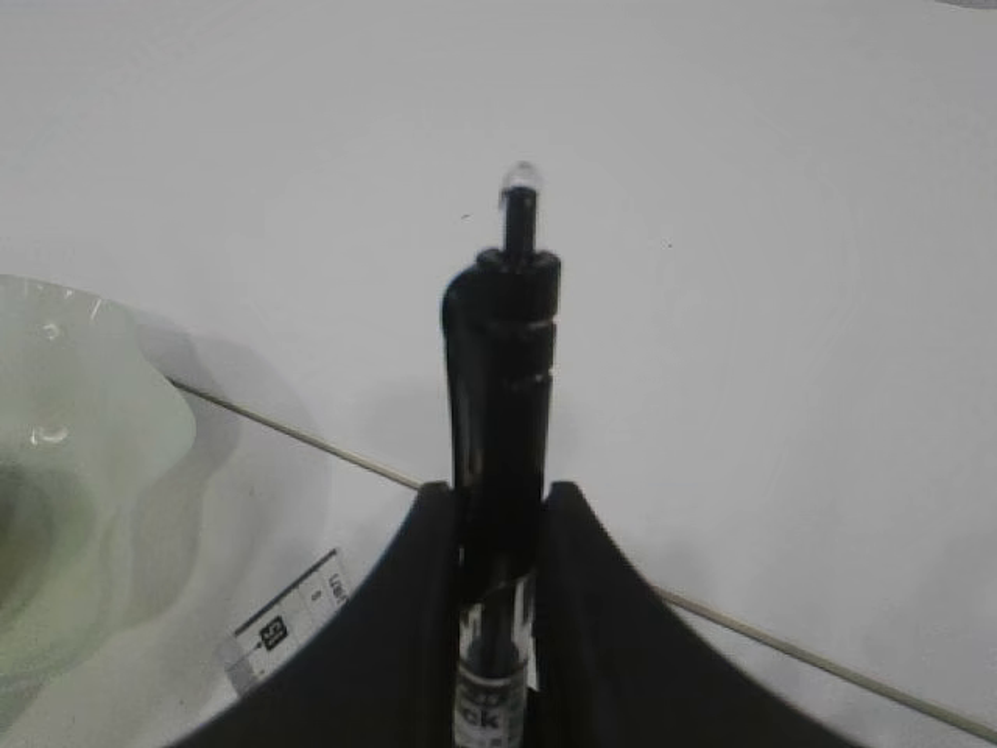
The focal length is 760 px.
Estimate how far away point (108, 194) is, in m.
0.459
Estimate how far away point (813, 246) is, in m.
0.424
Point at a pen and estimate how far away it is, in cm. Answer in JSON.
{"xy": [500, 304], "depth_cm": 9.8}
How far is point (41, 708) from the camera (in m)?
0.264
